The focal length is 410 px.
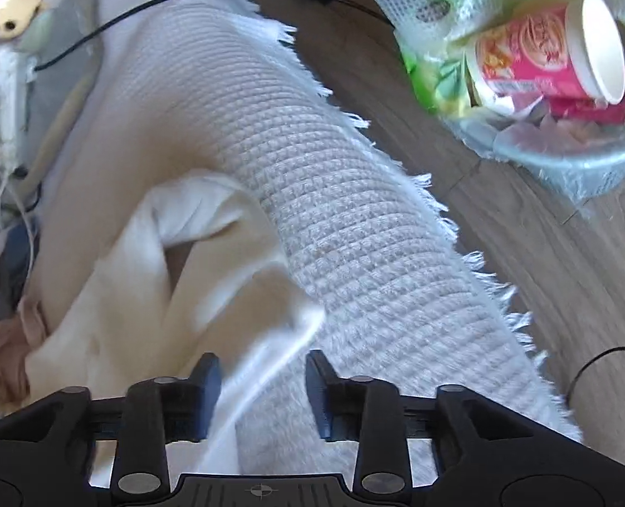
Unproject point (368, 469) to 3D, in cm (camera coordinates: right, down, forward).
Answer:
(1.0, 3.5, 6.1)

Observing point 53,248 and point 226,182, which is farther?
point 53,248

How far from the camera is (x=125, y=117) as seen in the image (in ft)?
1.062

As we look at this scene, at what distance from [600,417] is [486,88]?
15.90 inches

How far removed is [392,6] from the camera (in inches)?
11.49

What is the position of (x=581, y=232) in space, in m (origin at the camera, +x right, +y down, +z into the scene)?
(0.341, -0.027, 0.446)

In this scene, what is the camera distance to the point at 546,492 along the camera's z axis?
0.160ft

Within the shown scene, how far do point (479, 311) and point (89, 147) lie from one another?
374mm

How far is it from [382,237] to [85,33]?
0.449 metres

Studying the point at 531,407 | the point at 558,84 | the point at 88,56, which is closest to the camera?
the point at 531,407

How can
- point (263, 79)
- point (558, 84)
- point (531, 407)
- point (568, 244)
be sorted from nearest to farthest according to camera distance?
point (531, 407) < point (558, 84) < point (263, 79) < point (568, 244)

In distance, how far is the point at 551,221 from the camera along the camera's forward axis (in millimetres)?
473

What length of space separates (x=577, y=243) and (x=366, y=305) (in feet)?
1.275

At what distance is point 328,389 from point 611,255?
0.486 meters

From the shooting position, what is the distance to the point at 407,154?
611mm

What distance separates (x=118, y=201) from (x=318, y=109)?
6.98 inches

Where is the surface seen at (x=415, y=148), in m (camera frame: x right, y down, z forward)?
(0.158, -0.158, 0.606)

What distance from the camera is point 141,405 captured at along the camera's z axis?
7.8 centimetres

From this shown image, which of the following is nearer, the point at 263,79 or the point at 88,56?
the point at 263,79

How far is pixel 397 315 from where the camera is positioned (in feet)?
0.692

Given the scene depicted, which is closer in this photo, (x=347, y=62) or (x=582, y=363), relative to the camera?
(x=582, y=363)

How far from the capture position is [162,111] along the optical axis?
302mm

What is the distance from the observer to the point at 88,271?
0.342 meters
